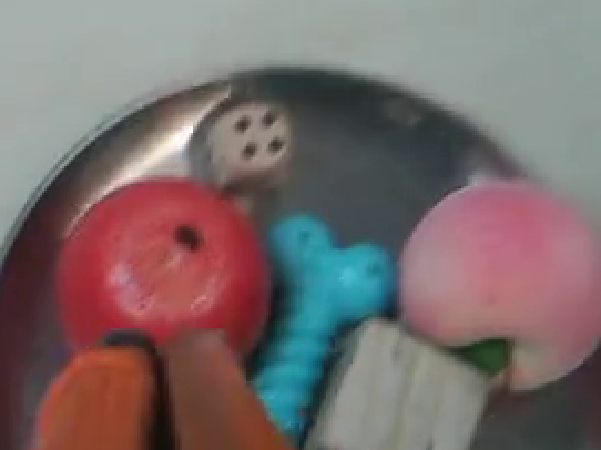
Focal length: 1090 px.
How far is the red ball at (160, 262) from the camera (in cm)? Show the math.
Real size ≈ 7.9 cm
Edge pixels: (58, 260), (269, 266)
Size in the image = sqrt((269 - 58)^2 + (266 - 260)^2) = 211 px
Depth = focal length * real size / size in the image = 1090 * 7.9 / 211 = 40.8 cm
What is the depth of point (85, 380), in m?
0.103
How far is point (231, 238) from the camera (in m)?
0.394
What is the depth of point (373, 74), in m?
0.518
